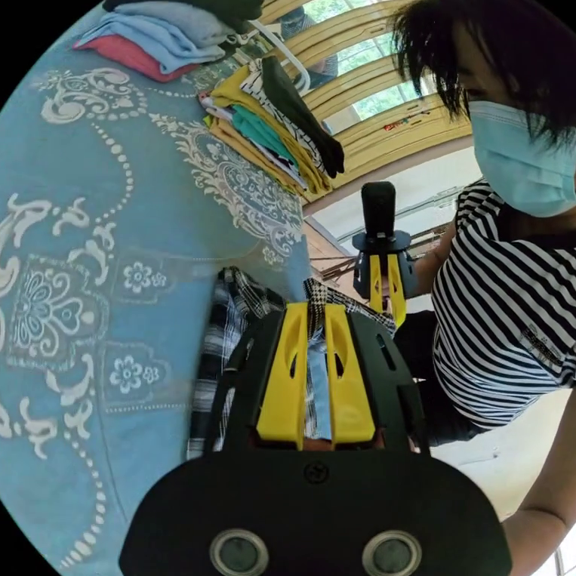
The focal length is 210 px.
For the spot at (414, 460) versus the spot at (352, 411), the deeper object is the spot at (352, 411).
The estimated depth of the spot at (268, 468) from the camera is 4 cm.
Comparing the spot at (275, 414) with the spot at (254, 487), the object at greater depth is the spot at (275, 414).
